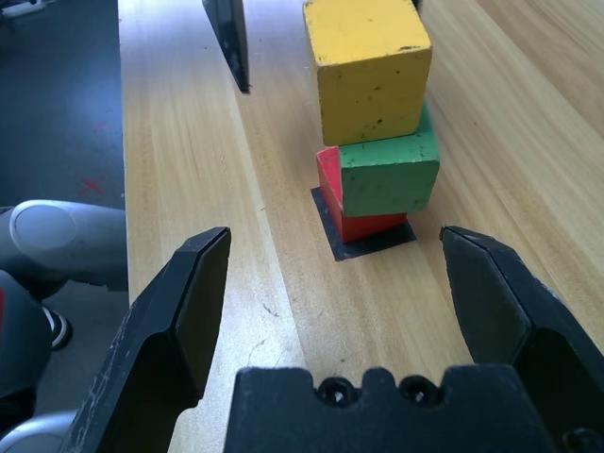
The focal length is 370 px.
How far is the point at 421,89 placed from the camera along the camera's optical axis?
0.125 meters

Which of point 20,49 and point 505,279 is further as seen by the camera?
point 20,49

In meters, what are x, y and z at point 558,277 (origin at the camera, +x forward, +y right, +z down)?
(0.190, 0.135, 0.027)

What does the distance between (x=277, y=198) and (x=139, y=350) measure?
0.558 ft

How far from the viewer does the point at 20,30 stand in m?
1.908

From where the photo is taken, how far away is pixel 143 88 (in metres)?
0.307

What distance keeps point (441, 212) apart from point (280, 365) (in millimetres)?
125

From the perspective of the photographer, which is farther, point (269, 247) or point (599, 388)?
point (269, 247)

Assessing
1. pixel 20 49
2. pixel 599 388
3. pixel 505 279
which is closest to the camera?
pixel 599 388

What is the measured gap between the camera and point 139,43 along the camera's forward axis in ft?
1.111

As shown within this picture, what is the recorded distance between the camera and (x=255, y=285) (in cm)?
21.1

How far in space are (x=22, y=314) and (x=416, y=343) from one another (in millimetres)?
363

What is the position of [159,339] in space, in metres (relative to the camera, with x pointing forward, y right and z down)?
(0.078, -0.029, 0.024)

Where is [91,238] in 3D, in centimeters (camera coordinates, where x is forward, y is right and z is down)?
(41.7, -23.5, 1.5)

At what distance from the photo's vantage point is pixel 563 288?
0.613 ft

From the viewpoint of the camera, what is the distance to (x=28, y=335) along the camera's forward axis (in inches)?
13.77

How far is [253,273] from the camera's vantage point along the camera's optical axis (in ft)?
0.703

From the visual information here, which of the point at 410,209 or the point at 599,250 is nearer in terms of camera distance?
the point at 410,209

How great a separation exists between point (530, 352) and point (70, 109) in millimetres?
1873

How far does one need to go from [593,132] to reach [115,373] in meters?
0.283

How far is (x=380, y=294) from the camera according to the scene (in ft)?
0.650

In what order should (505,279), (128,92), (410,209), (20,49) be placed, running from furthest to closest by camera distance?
1. (20,49)
2. (128,92)
3. (410,209)
4. (505,279)

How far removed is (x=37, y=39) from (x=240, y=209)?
226.3 centimetres
